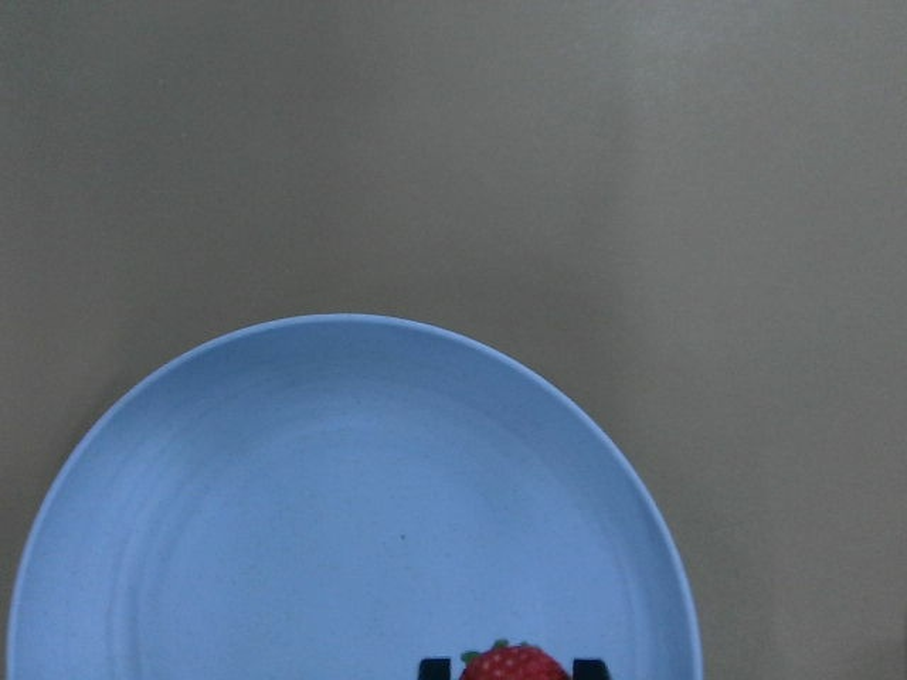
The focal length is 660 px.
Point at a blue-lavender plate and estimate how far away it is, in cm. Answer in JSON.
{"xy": [355, 497], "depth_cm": 23.9}
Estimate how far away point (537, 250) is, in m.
0.24
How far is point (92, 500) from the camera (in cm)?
22.6
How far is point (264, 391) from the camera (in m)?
0.24
